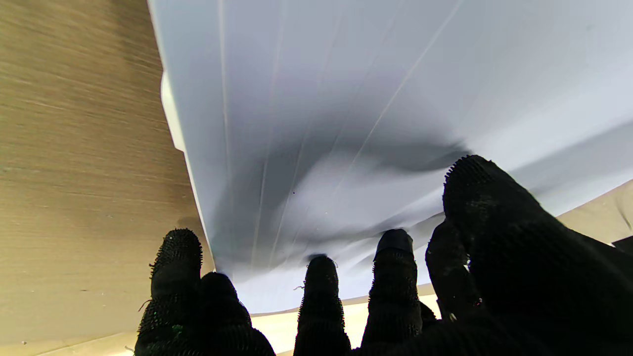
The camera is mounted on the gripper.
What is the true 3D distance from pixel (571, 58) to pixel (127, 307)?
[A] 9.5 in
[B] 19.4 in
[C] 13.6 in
[C]
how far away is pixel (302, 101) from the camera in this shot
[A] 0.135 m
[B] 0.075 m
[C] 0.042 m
[B]
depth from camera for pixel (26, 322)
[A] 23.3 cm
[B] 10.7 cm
[A]
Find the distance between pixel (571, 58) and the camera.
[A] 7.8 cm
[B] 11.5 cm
[A]
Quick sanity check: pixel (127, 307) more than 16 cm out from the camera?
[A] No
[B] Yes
[B]
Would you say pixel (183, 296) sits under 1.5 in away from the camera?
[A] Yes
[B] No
[B]
